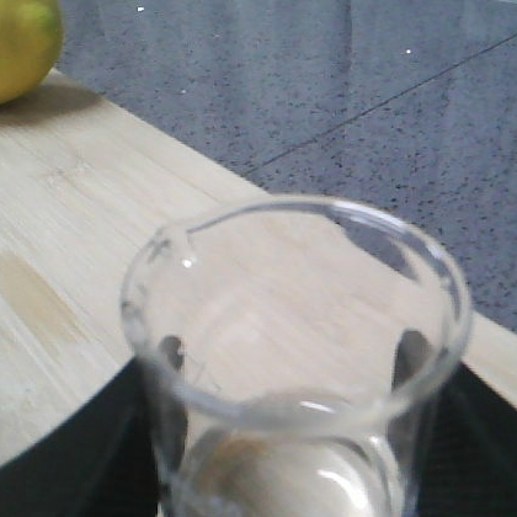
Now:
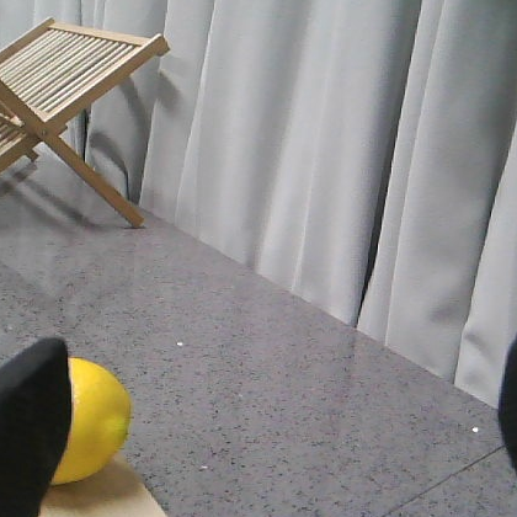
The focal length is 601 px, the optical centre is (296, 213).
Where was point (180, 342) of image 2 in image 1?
[141, 7]
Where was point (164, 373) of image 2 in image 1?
[125, 32]
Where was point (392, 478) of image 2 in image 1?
[401, 69]
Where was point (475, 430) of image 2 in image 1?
[495, 21]
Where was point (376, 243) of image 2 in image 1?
out of view
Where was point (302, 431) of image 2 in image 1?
[293, 51]
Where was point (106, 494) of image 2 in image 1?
[60, 108]
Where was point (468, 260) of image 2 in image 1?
out of view
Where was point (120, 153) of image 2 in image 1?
out of view
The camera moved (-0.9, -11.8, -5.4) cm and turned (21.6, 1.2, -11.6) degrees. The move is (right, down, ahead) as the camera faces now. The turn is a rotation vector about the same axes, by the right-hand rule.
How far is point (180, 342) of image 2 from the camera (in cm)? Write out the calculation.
In image 1: (141, 7)
Lens distortion: small
With the camera's turn undone = (141, 7) rotated by (-21.6, -1.2, 11.6) degrees = (157, 213)
Parallax in y = 213 − 342 = -129 px
Pixels from centre = 213 − 213 = 0 px
Depth = (focal length × move down − pixels from centre × move ahead) ÷ parallax = (601 × (-11.8) − 0 × (-5.4)) ÷ (-129) = (-7091.8 − 0) ÷ (-129) = -7091.8 ÷ (-129) = 55.0 cm
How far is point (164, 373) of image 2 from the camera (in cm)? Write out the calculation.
In image 1: (125, 32)
Lens distortion: small
With the camera's turn undone = (125, 32) rotated by (-21.6, -1.2, 11.6) degrees = (136, 232)
Parallax in y = 232 − 373 = -141 px
Pixels from centre = 232 − 213 = 19 px
Depth = (focal length × move down − pixels from centre × move ahead) ÷ parallax = (601 × (-11.8) − 19 × (-5.4)) ÷ (-141) = (-7091.8 − (-102.6)) ÷ (-141) = -6989.2 ÷ (-141) = 49.6 cm
